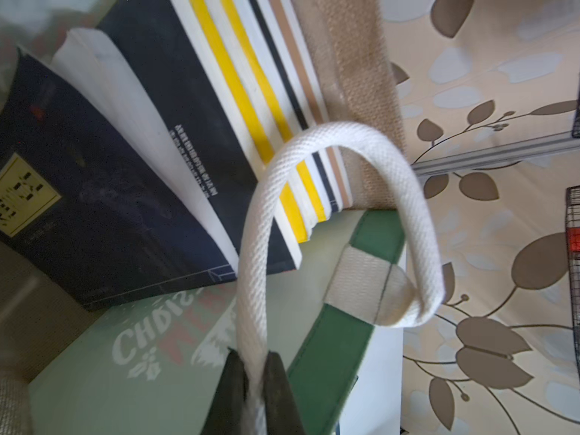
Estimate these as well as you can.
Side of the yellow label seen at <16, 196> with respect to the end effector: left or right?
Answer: I'm going with left.
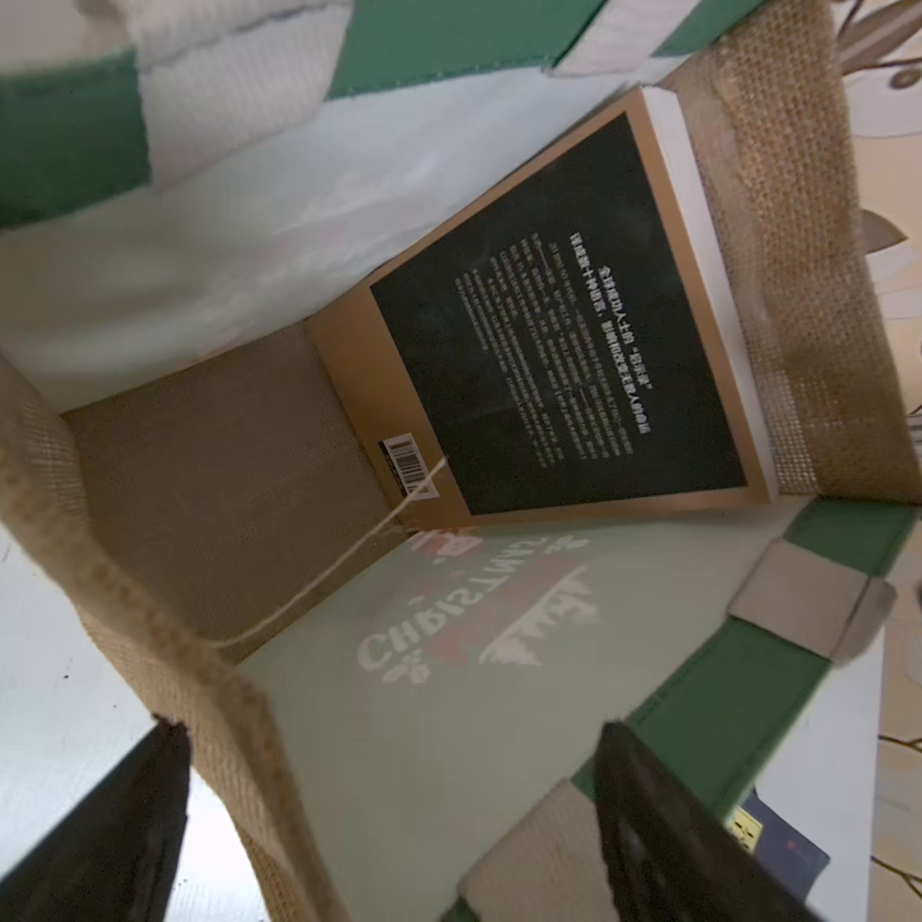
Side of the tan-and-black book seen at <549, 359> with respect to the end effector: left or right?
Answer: I'm going with right.
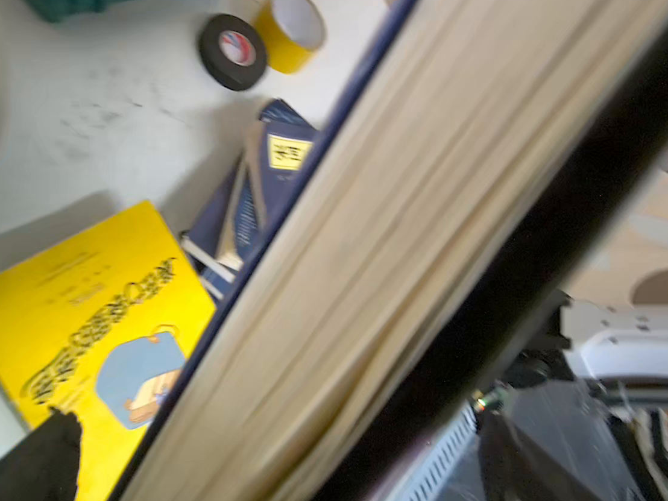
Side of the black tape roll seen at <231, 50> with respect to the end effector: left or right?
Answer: I'm going with left.
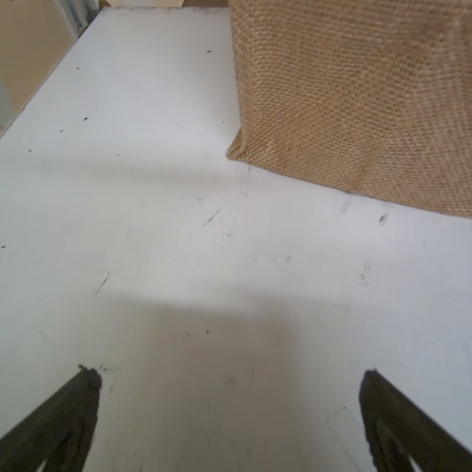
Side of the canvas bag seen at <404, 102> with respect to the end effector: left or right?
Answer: I'm going with right.
